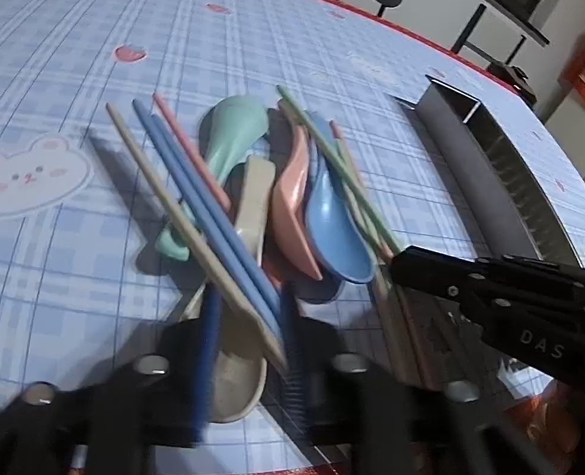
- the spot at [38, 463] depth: 4.6 centimetres
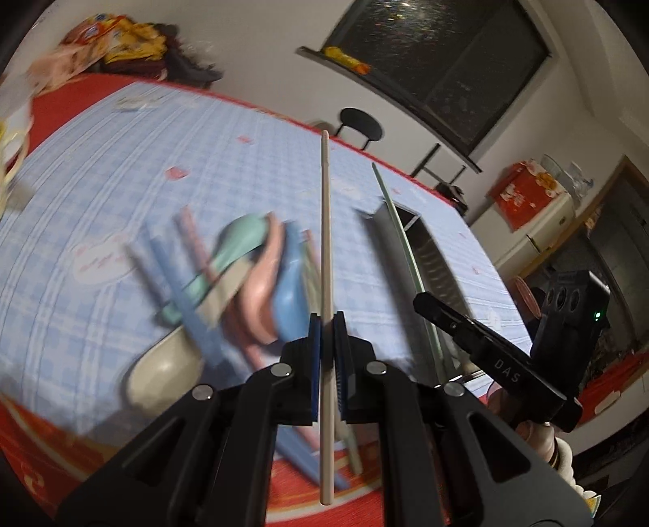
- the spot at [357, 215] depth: 37.7 centimetres
